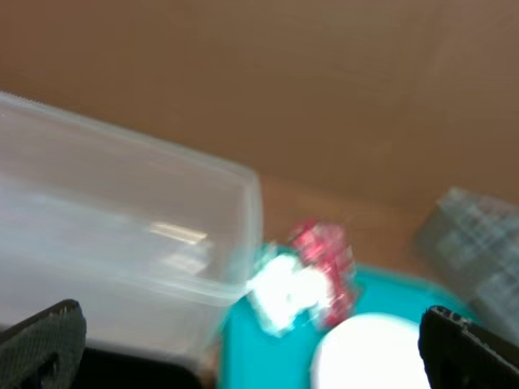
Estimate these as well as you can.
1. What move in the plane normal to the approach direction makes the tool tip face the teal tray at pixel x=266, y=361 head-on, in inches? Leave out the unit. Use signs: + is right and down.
0.4, 7.2
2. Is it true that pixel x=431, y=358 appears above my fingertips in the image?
no
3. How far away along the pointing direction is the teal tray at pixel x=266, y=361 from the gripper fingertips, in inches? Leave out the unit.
5.2
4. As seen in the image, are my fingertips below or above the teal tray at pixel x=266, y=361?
above
